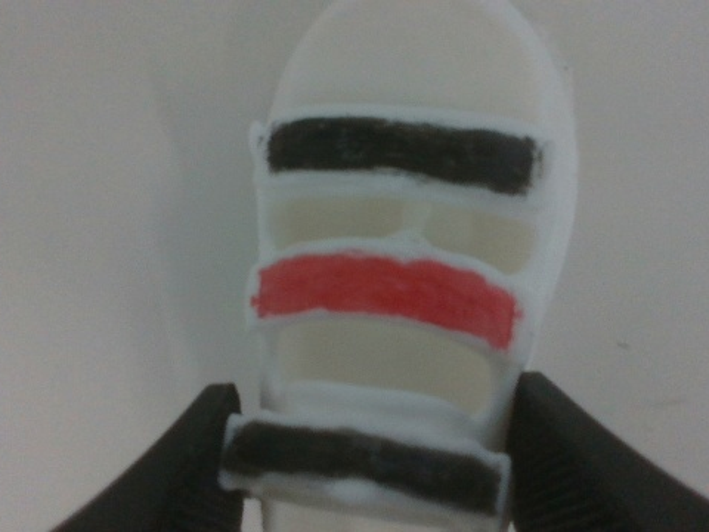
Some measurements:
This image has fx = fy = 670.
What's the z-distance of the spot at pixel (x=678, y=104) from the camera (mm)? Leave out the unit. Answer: 114
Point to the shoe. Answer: (x=392, y=281)
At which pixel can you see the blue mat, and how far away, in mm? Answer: Not visible.
